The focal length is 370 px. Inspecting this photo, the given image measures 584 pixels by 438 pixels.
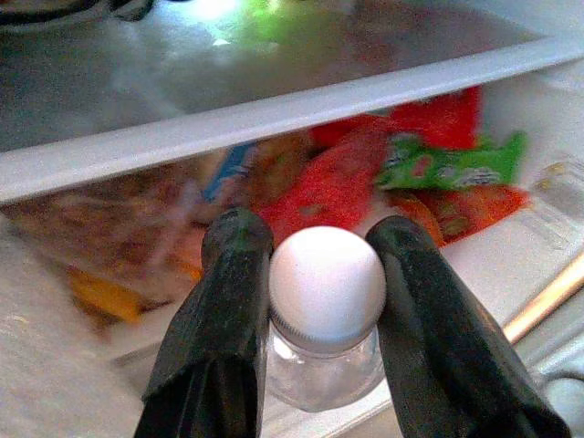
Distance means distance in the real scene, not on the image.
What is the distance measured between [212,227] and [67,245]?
0.780ft

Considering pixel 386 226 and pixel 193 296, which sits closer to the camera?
pixel 193 296

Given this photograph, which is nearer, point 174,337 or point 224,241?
point 174,337

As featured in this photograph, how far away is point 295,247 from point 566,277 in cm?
52.4

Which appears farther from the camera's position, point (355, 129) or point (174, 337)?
point (355, 129)

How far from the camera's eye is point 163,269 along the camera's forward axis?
0.35 metres

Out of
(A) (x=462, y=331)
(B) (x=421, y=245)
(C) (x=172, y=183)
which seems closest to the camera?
(A) (x=462, y=331)

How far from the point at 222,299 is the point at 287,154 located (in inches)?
13.71

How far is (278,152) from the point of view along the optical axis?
0.40 m

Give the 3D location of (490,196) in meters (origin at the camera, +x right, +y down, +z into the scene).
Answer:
(0.230, -0.022, 0.442)

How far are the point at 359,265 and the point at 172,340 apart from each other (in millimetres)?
41

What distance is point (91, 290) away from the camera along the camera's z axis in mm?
312

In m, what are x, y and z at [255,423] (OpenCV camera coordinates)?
(-0.007, 0.036, 0.063)

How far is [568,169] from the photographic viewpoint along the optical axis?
0.42 metres

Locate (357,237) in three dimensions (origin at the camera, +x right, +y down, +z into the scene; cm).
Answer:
(1.4, 0.5, 8.6)

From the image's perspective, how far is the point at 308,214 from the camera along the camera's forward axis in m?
0.39

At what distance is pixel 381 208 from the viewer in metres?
0.41

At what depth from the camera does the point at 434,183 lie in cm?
41.2

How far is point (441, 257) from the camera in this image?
76 millimetres

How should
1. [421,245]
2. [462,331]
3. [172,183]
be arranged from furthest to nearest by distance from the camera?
[172,183]
[421,245]
[462,331]

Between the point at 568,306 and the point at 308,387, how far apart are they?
528 mm

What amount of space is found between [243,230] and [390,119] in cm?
33.6

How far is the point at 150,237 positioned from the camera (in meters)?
0.32
